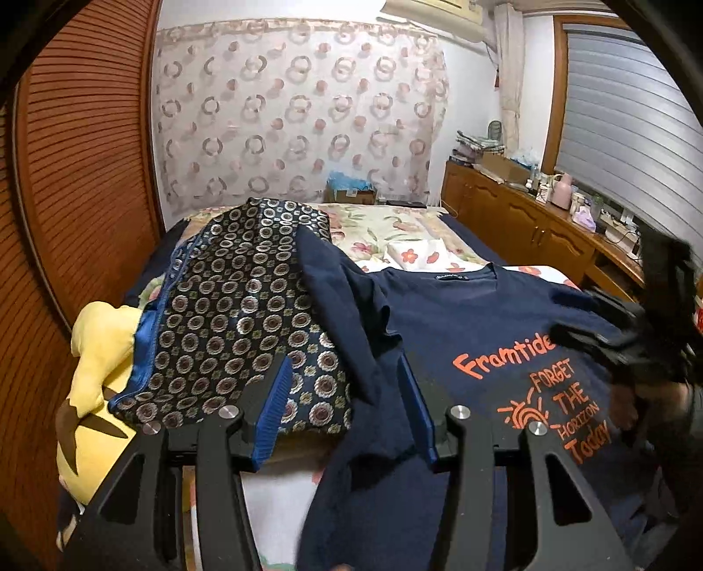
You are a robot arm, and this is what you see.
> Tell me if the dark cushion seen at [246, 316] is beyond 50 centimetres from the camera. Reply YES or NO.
NO
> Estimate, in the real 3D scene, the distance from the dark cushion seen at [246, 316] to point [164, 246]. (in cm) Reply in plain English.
92.0 centimetres
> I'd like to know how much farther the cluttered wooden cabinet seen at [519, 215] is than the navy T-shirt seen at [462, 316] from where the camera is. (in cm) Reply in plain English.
About 103.8 centimetres further away.
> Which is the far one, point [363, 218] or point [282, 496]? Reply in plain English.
Looks like point [363, 218].
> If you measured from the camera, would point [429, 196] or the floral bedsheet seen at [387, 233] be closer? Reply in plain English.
The floral bedsheet seen at [387, 233] is nearer.
